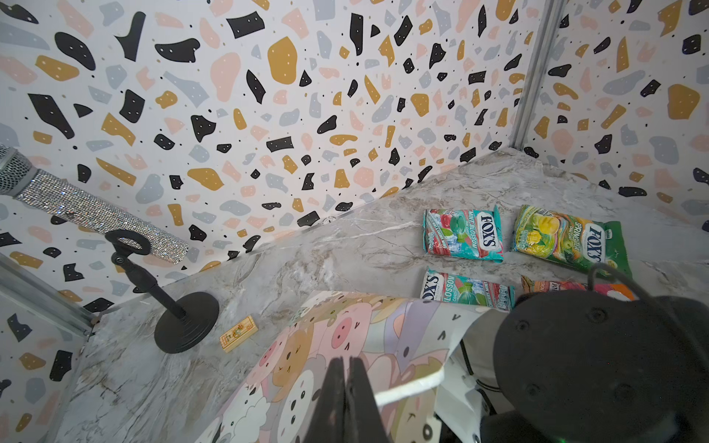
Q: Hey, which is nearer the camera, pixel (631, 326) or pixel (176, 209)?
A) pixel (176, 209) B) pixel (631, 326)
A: B
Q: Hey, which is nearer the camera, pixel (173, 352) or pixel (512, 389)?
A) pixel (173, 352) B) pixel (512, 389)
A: B
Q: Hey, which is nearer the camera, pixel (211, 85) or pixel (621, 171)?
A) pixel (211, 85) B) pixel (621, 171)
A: A
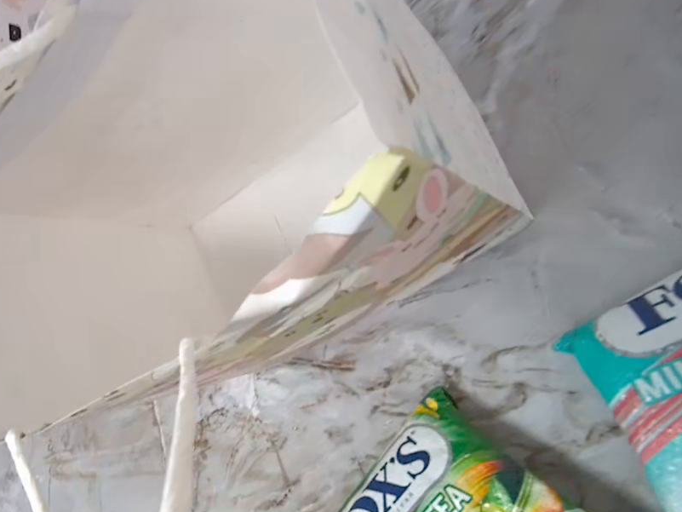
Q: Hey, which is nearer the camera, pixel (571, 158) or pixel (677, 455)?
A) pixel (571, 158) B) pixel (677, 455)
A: B
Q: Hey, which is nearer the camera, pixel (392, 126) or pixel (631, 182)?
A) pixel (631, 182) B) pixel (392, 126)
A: B
